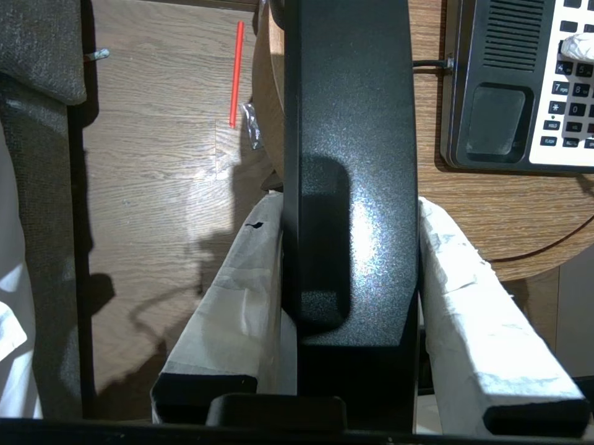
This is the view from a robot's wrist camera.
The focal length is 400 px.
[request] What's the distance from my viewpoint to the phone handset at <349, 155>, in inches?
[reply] Depth: 3.9 in.
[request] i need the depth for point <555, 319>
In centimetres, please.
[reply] Estimated at 102.6 cm.
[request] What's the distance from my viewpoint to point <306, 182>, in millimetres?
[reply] The camera is 97 mm from point <306, 182>.
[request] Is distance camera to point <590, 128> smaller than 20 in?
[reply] Yes
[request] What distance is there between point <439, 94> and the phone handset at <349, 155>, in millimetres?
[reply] I'd say 270 mm.
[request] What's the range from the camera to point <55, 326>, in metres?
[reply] I'd estimate 0.629 m.
